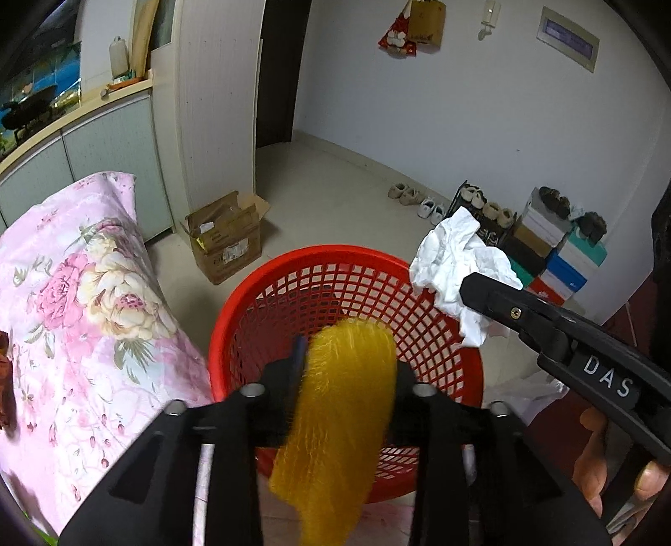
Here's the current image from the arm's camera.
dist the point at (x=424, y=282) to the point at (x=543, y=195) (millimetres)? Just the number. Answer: 1454
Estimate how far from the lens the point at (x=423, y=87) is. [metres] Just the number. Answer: 1.246
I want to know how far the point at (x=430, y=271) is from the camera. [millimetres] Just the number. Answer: 142
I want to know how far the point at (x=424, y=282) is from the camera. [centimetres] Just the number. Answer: 14.3
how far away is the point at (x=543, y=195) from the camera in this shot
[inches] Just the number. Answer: 39.6
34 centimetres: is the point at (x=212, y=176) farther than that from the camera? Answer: yep
